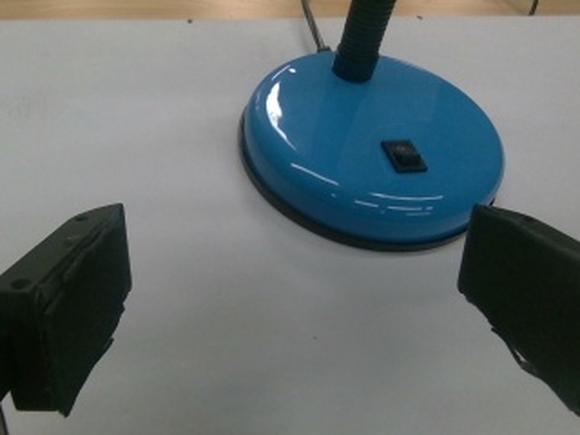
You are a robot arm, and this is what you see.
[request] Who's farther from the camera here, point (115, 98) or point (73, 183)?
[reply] Point (115, 98).
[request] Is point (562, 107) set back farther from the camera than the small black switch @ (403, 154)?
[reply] Yes.
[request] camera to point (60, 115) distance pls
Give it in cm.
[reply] 21.2 centimetres.
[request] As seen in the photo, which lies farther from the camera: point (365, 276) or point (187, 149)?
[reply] Point (187, 149).
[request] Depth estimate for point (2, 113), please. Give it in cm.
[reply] 20.7 centimetres.
